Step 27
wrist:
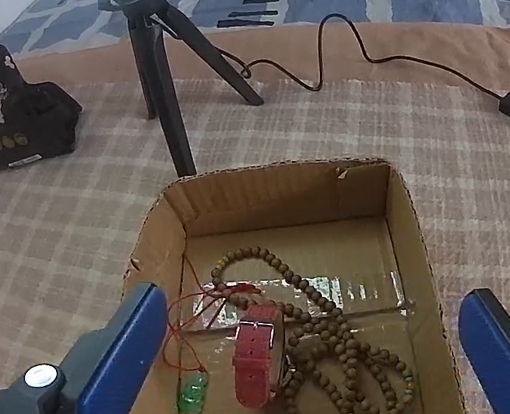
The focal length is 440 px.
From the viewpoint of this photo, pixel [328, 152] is 0.370 m away.
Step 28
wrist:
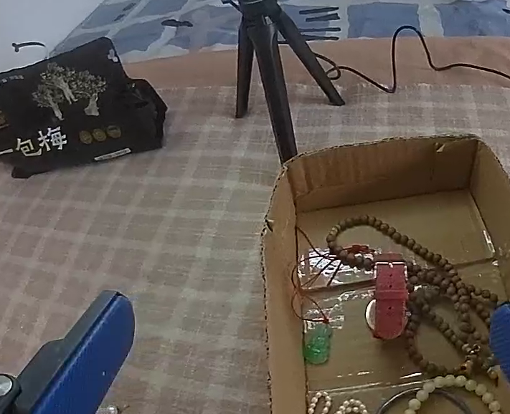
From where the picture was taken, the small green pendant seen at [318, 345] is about 0.300 m away.
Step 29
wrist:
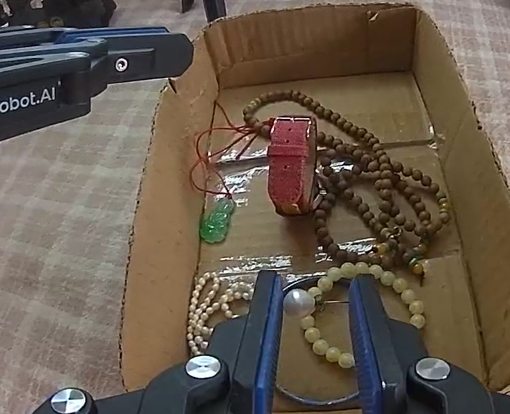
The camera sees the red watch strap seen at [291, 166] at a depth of 0.224 m.
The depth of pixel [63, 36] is 0.161 m.
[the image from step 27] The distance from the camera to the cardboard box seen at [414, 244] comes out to 0.247 m.
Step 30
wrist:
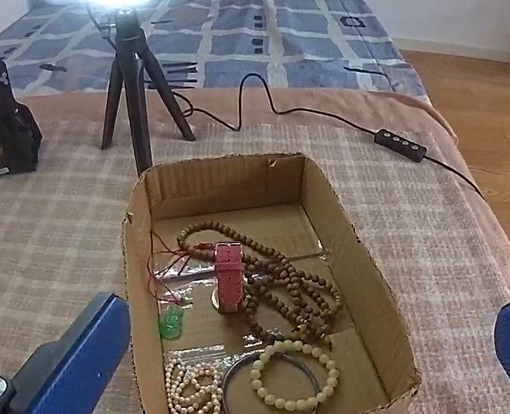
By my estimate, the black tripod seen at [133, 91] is 0.429 m from the camera.
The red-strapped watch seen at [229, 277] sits 0.320 m from the camera.
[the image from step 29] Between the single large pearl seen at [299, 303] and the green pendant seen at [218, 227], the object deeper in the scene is the green pendant.
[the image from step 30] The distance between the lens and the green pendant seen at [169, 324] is 0.344 m.
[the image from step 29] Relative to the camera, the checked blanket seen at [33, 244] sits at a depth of 0.301 m.
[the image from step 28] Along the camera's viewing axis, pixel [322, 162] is 0.343 m out.
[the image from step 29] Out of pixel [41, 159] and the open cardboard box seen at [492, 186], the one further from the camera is pixel [41, 159].
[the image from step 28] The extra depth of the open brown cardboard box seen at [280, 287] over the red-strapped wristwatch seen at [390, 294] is 0.041 m.
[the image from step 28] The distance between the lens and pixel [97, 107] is 0.444 m.
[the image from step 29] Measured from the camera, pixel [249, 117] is 0.307 m away.
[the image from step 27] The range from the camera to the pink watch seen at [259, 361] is 0.223 m.
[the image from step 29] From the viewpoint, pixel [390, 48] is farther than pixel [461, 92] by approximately 0.078 m.
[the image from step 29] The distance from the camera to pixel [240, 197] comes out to 0.280 m.
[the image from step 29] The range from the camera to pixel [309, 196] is 0.246 m.
